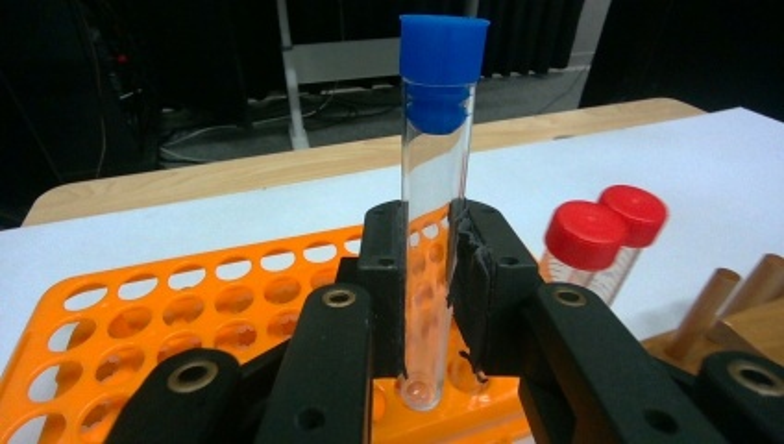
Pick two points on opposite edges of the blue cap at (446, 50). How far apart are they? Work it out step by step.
Physical size: about 1.3 cm
Edges: (402, 48), (483, 52)
Size in pixels = sqrt((483 - 402)^2 + (52 - 48)^2) = 81 px
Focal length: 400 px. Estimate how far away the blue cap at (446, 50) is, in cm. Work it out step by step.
Distance from the camera = focal length * physical size / size in pixels = 400 * 1.3 / 81 = 6.4 cm
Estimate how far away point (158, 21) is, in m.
1.494
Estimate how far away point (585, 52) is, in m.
2.517
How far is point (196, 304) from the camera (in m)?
0.190
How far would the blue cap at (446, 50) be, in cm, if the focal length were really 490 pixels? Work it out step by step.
Distance from the camera = focal length * physical size / size in pixels = 490 * 1.3 / 81 = 7.9 cm
